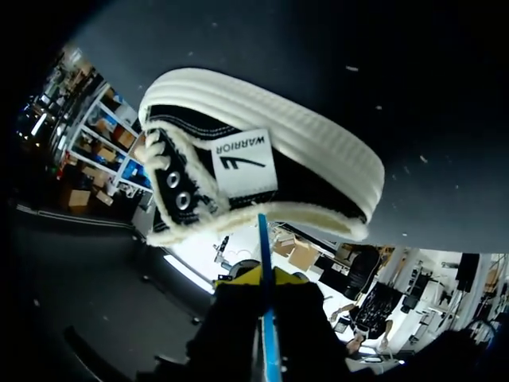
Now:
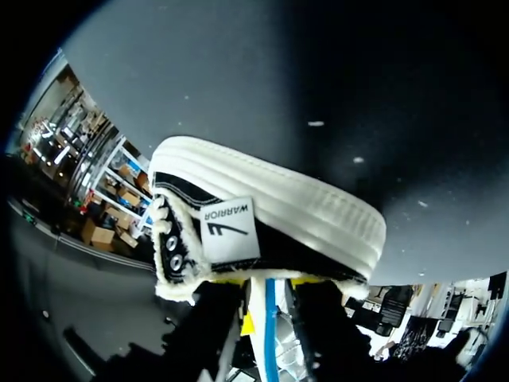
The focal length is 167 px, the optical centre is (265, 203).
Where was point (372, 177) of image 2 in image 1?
[387, 128]
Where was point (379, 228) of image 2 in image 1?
[381, 174]
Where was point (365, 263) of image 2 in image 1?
[368, 205]
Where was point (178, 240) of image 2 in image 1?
[182, 175]
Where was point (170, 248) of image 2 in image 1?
[172, 185]
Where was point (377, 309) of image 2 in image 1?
[345, 272]
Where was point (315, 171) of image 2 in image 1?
[334, 113]
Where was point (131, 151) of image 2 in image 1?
[109, 105]
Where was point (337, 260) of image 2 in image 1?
[348, 197]
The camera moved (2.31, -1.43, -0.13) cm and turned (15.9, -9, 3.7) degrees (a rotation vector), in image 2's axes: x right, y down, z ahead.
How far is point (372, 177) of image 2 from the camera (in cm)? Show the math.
Match in image 1: (387, 128)
Lens distortion: too large to triangulate
Estimated depth ≈ 6.2 cm
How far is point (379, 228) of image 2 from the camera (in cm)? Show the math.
Match in image 1: (381, 174)
Lens distortion: too large to triangulate
Estimated depth ≈ 8.2 cm
